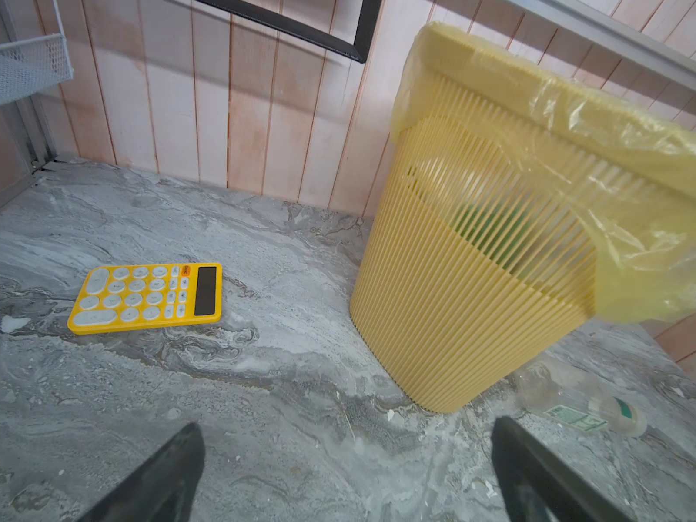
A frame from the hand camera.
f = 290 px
Check which of the spot at (128, 183) and the spot at (165, 386) is farther from the camera.
spot at (128, 183)
How far is the spot at (165, 386) to the spot at (128, 183) (mm)? Number only.
344
Looking at this photo, what's the depth of the spot at (212, 425) (mm)? Number only.
264
In this image, which is closer: the spot at (216, 52) or the spot at (229, 336)?
spot at (229, 336)
depth from camera for the spot at (594, 353)
Give it in mm. Number only.
489
In three-dimensional space, how far apart are the spot at (250, 473) and the spot at (594, 353) (mm)? Number only.
556
How far from the spot at (212, 425) is the spot at (216, 52) (mm)? Number only.
468
